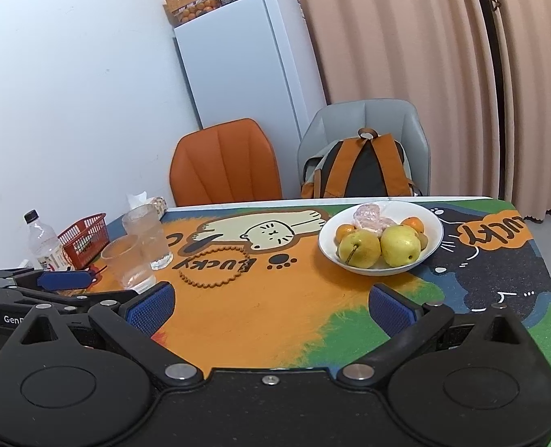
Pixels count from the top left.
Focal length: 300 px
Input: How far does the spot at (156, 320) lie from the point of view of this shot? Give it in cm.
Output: 11.1 cm.
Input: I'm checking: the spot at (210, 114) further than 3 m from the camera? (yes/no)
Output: No.
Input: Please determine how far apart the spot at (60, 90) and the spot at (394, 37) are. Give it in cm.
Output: 154.4 cm.
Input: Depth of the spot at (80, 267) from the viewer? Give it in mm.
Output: 681 mm.
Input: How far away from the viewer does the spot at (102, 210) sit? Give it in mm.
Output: 973 mm.
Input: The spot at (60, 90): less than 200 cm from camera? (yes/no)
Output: Yes.
